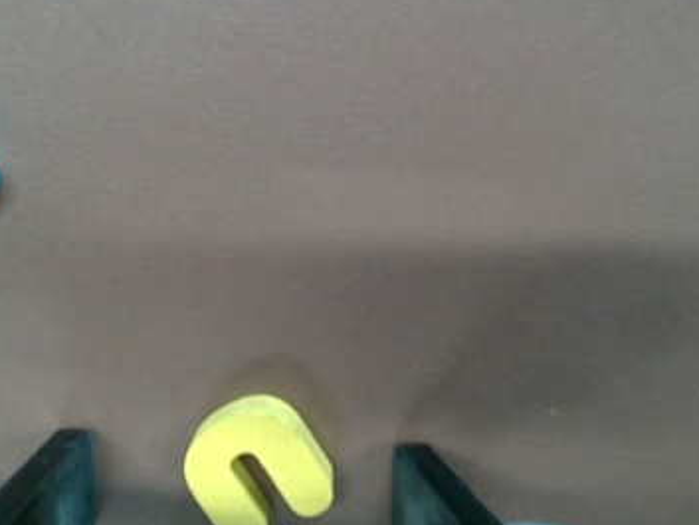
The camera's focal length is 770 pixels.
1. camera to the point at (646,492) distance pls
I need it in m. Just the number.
0.151
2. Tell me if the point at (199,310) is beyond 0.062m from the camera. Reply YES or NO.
YES
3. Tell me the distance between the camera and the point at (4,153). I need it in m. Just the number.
0.138
